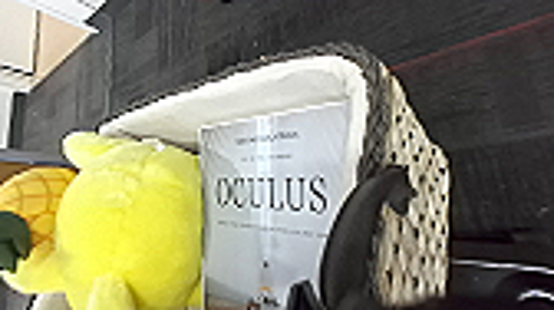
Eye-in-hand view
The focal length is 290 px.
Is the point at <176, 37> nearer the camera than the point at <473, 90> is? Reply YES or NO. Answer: NO
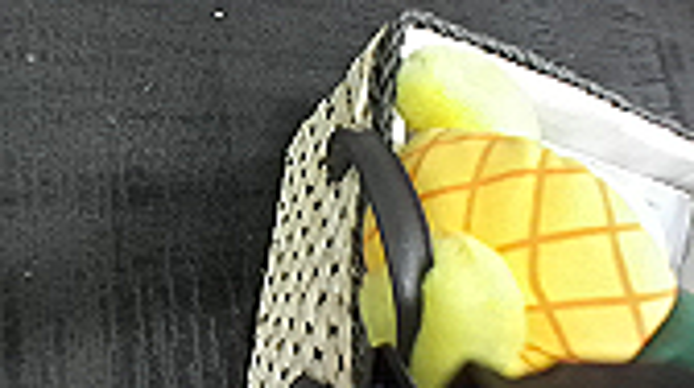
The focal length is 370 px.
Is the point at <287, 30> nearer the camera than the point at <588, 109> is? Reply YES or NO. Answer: NO
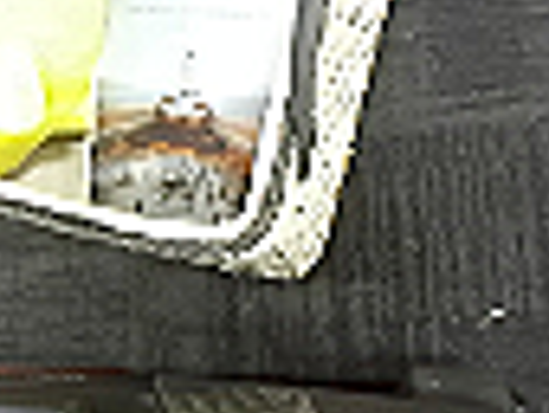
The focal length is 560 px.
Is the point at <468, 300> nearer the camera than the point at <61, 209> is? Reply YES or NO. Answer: NO
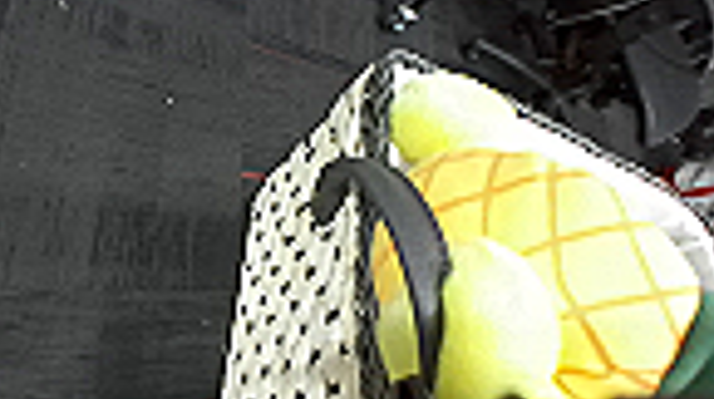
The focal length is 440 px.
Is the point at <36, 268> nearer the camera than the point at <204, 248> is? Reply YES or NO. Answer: YES
